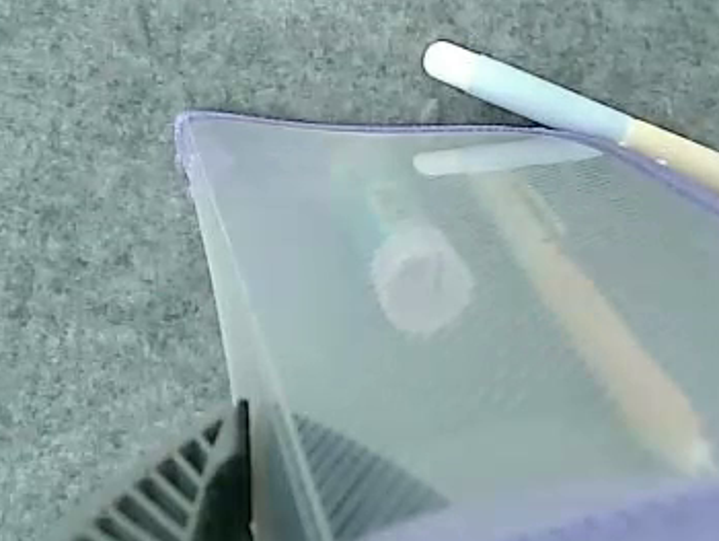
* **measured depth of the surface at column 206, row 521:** 0.110 m.
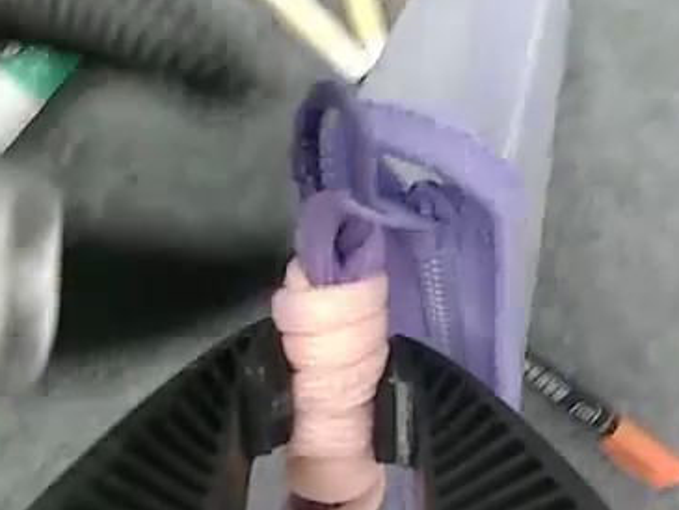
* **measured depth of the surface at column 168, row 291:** 0.129 m.
